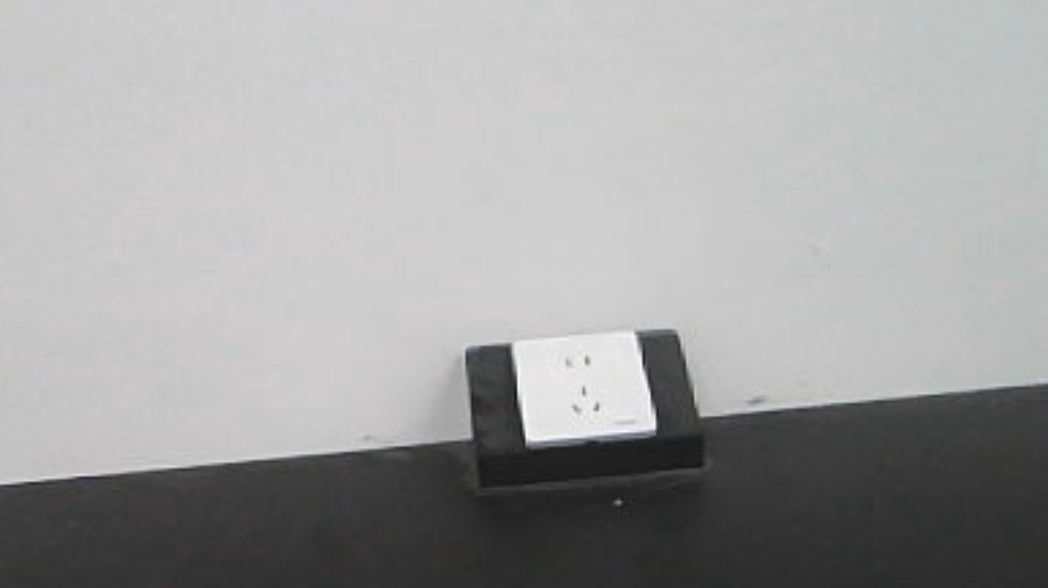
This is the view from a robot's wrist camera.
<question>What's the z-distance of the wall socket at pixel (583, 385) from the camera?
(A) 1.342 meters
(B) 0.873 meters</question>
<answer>(B)</answer>
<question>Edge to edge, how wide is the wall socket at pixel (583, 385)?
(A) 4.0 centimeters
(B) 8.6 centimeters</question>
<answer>(B)</answer>
